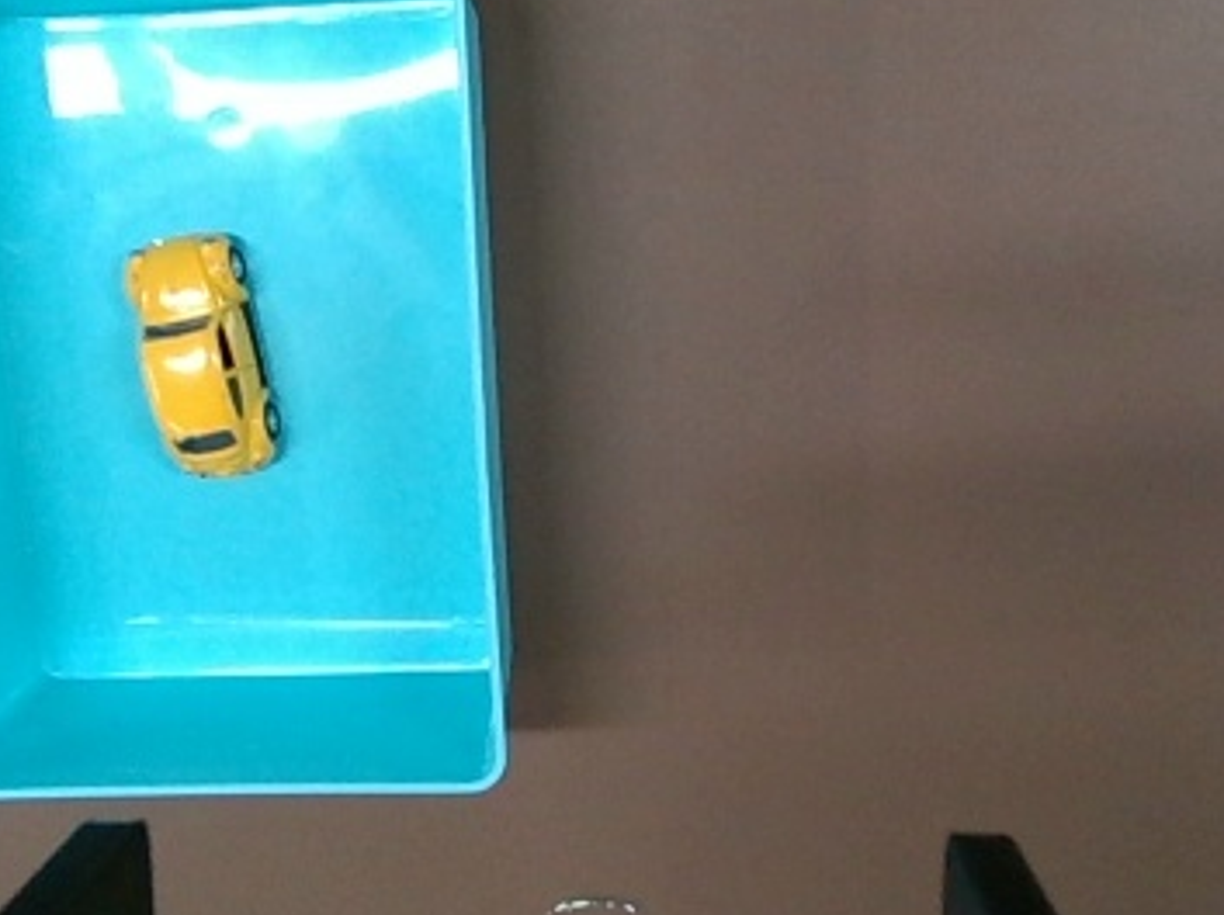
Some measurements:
Operator: Viewed in portrait after a clockwise quarter-turn, does the yellow beetle car lie toward the bottom or top?
A: top
B: bottom
Robot: A
Operator: Turning the photo upside down by flipping it top to bottom, on which side would the yellow beetle car appear, right or left?
A: left
B: right
Robot: A
